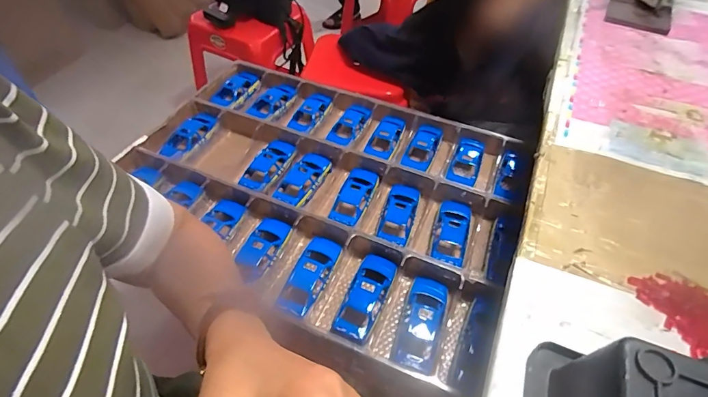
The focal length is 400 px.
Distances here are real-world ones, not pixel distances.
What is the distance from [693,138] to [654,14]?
1.108 feet

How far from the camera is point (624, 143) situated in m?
0.489

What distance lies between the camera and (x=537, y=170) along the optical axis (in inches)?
18.15

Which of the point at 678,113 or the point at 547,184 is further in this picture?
the point at 678,113

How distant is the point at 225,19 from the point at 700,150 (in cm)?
117.4

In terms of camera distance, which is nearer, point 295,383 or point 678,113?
point 295,383

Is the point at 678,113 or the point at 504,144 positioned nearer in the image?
the point at 678,113

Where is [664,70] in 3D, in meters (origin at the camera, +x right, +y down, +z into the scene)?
(0.466, -0.192, 0.599)

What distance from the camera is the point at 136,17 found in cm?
207.5

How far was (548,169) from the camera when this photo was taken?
18.01 inches

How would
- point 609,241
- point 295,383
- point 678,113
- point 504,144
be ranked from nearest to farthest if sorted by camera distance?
point 295,383 → point 609,241 → point 678,113 → point 504,144

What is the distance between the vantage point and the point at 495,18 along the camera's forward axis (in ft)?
2.664

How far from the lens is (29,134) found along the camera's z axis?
22.3 centimetres

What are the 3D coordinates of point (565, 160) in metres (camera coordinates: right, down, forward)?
(0.246, -0.044, 0.465)

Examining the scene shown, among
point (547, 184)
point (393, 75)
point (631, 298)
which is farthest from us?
point (393, 75)

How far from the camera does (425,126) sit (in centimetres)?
73.2

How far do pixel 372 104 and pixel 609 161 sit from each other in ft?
1.377

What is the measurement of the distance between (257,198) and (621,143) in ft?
1.602

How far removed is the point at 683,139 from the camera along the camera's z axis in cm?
49.4

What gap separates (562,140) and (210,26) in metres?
1.077

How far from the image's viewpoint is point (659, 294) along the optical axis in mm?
352

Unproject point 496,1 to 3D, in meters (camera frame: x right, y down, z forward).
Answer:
(0.279, -0.386, 0.782)

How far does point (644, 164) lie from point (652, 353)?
1.071 ft
